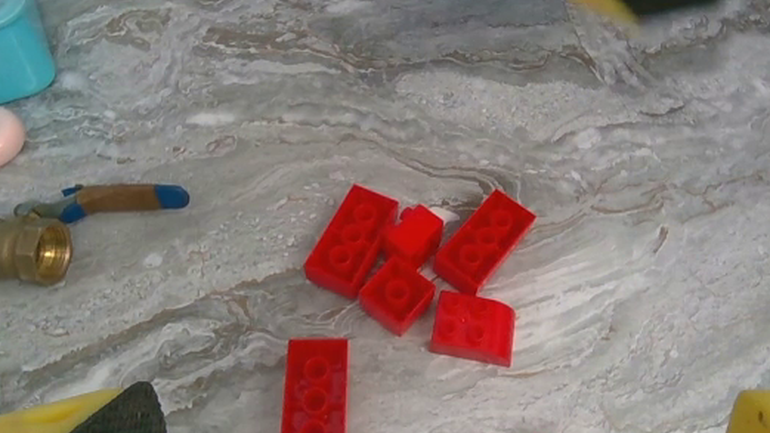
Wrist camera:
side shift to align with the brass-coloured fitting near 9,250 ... 9.2 in to the left.
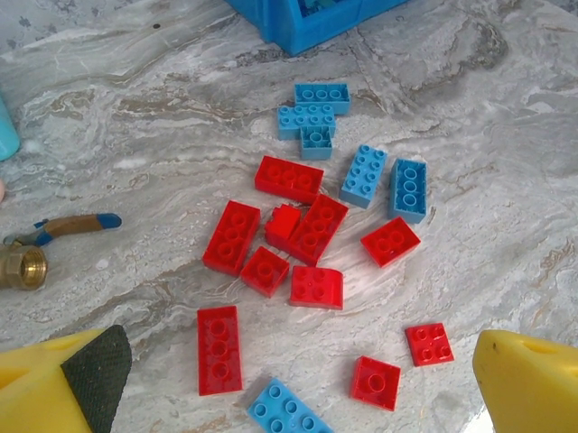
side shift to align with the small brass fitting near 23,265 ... 9.0 in to the left.
